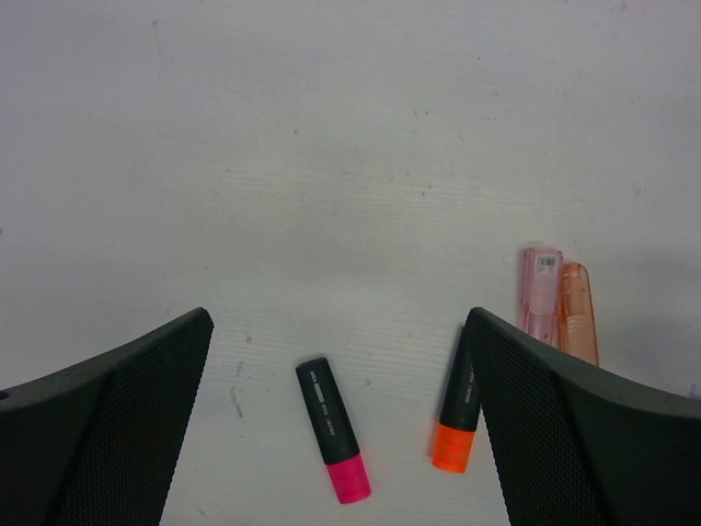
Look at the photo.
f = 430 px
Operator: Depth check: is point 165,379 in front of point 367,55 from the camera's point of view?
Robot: Yes.
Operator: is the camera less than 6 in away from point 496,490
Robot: No.
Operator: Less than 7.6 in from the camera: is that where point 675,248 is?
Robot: No.
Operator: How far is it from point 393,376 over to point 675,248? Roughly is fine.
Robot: Best guess: 9 in.
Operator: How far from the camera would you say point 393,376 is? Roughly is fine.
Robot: 12 in.
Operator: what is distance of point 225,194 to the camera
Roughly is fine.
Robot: Point 225,194 sits about 12 in away.
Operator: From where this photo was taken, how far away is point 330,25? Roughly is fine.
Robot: Close to 12 in.
